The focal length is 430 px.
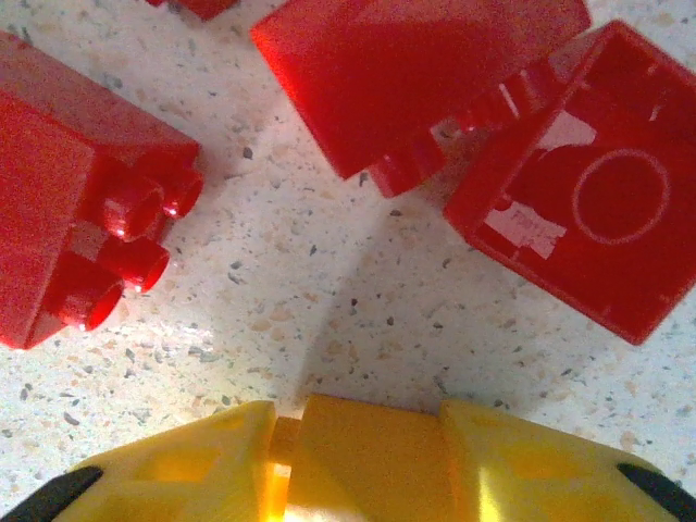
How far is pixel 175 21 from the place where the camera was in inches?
2.89

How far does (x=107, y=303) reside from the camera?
0.065m

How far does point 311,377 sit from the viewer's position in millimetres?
93

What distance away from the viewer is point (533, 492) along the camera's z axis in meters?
0.057

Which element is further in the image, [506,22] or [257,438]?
[257,438]

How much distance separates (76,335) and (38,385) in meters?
0.017

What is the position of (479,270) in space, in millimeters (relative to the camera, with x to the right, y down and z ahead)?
(26, 1, 84)

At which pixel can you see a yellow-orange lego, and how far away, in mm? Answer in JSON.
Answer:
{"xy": [371, 462], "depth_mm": 73}

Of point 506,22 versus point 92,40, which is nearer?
point 506,22

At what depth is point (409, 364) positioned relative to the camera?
0.298 feet

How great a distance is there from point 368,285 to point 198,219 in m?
0.036

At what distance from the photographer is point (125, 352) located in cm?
9.3

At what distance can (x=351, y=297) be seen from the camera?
8.7cm

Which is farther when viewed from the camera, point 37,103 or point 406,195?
point 406,195

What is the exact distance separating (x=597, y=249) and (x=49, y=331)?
0.081 metres

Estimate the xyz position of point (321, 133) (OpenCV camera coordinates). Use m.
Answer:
(-0.003, -0.015, 0.048)

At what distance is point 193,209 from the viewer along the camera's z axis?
0.272ft

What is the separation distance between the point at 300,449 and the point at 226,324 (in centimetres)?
3.1
